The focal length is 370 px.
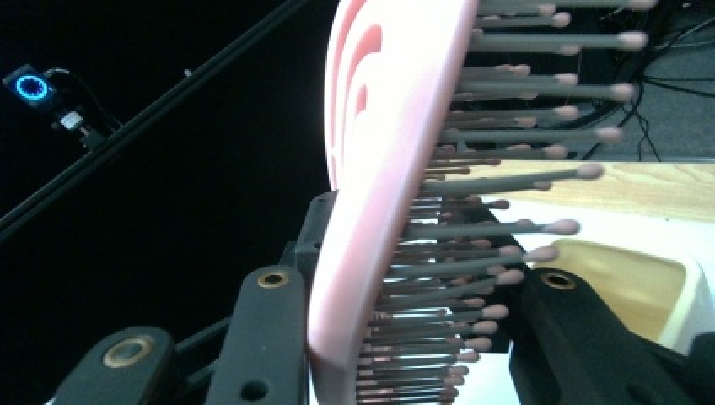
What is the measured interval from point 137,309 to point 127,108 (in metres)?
0.582

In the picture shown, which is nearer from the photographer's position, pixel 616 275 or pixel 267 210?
pixel 616 275

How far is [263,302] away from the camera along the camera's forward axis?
0.222ft

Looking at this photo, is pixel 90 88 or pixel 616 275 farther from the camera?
pixel 90 88

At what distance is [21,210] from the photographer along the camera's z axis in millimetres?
909

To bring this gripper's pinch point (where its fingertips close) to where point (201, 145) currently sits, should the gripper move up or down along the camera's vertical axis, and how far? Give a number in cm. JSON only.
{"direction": "up", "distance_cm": 17.3}

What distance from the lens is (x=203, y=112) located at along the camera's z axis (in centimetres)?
107.4

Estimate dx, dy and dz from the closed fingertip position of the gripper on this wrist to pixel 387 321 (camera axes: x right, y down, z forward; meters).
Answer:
(-0.003, 0.017, -0.039)

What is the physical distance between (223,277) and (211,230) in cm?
16.3

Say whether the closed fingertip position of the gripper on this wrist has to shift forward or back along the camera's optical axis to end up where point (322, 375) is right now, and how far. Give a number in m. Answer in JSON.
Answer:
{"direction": "back", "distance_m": 0.048}

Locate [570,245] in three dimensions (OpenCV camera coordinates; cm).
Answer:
(13.8, 2.8, 23.5)

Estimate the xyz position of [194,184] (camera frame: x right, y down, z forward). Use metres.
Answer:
(-0.489, -0.052, 1.104)

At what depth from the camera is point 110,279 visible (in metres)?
1.041

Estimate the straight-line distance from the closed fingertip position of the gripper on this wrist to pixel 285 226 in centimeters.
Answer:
118.4

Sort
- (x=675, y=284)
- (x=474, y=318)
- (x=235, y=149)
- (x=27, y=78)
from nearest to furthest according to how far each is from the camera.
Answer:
(x=474, y=318) < (x=675, y=284) < (x=27, y=78) < (x=235, y=149)

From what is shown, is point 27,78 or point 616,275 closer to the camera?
point 616,275

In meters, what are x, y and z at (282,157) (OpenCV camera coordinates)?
(-0.248, -0.147, 1.226)

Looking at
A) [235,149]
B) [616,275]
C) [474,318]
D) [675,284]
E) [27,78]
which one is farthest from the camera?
[235,149]

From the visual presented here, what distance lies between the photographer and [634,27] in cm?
139.5

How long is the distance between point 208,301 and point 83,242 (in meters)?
0.387

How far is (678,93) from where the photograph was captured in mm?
1304

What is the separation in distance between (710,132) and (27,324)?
203.4 cm

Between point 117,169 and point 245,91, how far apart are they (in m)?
0.420

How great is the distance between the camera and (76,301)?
39.81 inches

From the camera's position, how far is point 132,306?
107.8cm

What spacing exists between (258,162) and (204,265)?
14.49 inches

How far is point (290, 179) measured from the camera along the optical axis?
125.2cm
